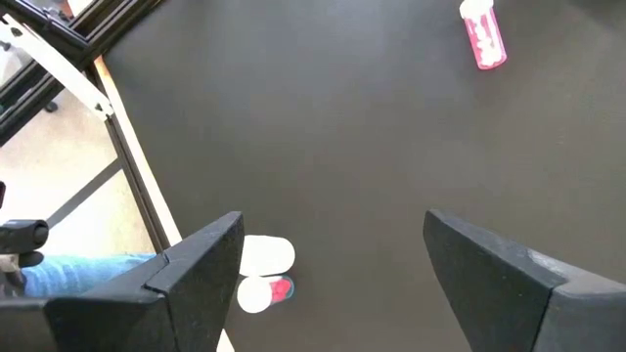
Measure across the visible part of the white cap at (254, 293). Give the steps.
Physical span ≈ 2.6 cm
Opposite edges: (254, 277), (254, 313)
Apparent span = 313 - 277 = 36 px
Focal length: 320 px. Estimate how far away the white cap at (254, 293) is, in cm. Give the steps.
Distance from the camera = focal length × physical span / apparent span = 320 × 2.6 / 36 = 23.1 cm
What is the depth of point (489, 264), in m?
0.08
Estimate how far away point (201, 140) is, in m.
0.37
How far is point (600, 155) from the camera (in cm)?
24.3
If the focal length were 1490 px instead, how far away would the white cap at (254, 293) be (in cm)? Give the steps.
Distance from the camera = focal length × physical span / apparent span = 1490 × 2.6 / 36 = 107.6 cm
